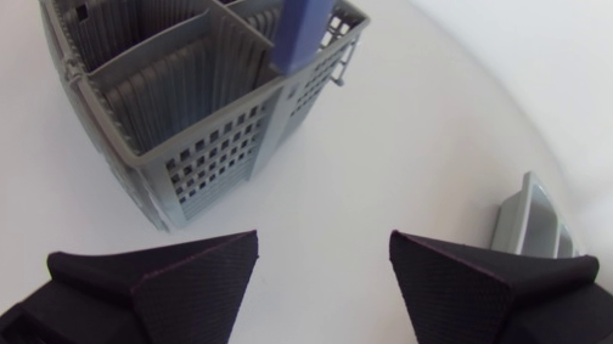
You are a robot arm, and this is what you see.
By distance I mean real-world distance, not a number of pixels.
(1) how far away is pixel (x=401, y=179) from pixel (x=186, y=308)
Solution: Looks like 23.2cm.
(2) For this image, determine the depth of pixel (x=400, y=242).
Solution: I'd say 9.9cm.
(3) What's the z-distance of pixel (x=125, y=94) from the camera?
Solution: Around 11.1cm.
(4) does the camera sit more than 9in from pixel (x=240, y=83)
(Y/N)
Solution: N
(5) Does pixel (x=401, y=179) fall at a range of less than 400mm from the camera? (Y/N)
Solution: Y
